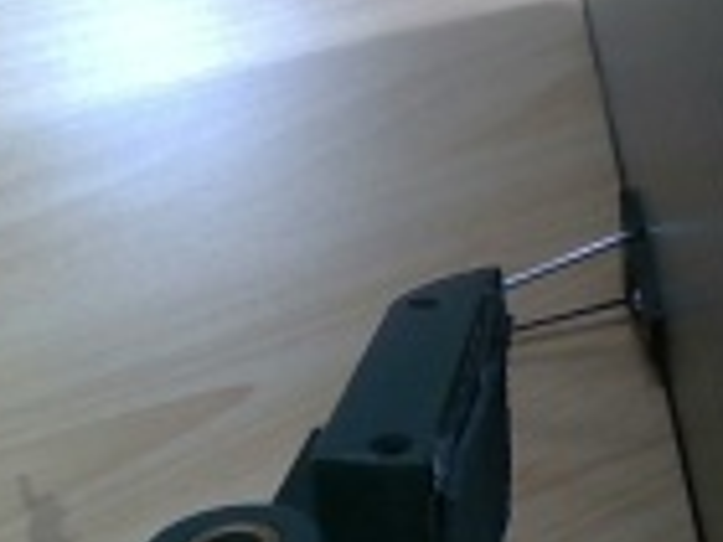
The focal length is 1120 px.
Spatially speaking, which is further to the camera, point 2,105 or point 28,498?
point 2,105

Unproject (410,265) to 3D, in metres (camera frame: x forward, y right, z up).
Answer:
(0.309, 0.014, 0.001)

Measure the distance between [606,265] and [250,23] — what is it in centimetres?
14.2

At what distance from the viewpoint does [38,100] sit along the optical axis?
345 millimetres

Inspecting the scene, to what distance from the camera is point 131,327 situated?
0.955 ft

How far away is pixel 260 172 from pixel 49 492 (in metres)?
0.111

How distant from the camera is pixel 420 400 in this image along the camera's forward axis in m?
0.084

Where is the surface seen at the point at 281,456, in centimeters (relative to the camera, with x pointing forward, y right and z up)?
(26.8, -1.7, -4.3)

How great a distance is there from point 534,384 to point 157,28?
0.169 m

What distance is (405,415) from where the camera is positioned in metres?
0.082

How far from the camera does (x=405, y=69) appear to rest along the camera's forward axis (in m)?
0.365

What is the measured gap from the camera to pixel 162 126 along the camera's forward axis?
1.118 ft

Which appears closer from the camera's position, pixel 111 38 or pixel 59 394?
pixel 59 394

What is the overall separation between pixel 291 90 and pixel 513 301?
0.101 metres

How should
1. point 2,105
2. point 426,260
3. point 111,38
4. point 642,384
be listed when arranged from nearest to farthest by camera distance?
point 642,384 → point 426,260 → point 2,105 → point 111,38

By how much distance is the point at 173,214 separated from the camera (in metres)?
0.317

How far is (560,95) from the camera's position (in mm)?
363
